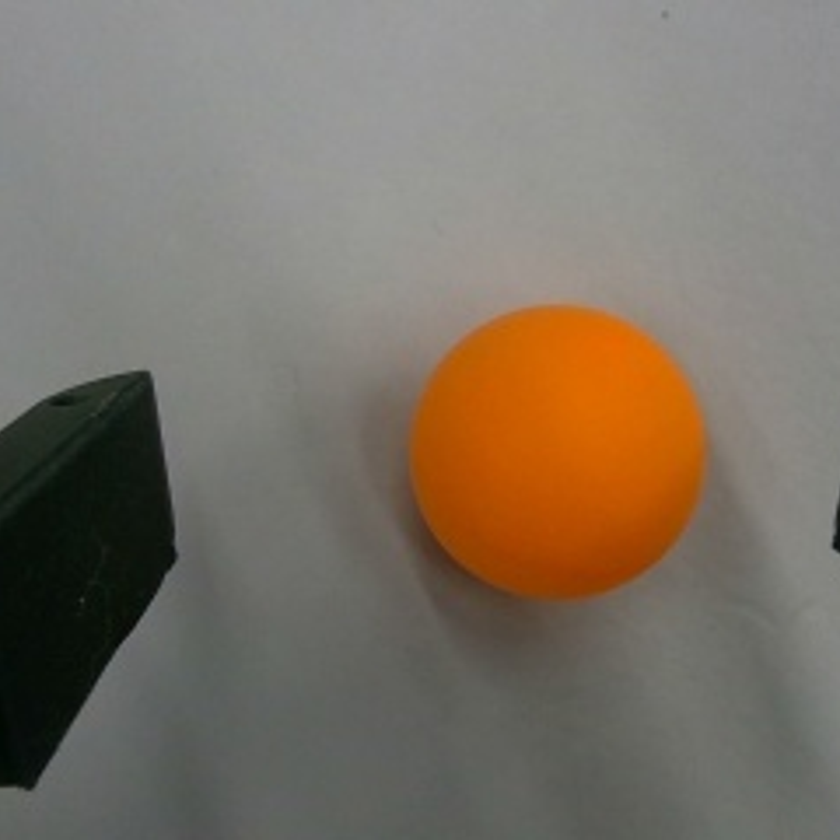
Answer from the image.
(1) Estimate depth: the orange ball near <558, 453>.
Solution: 95 millimetres
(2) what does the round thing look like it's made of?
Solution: It looks like smooth matte plastic.
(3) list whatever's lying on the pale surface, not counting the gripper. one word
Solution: ball
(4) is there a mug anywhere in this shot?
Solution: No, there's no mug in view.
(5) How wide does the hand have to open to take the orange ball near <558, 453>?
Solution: 38 millimetres
